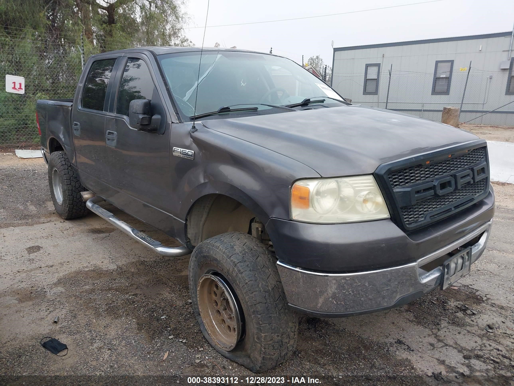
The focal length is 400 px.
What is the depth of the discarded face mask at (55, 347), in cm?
270.3
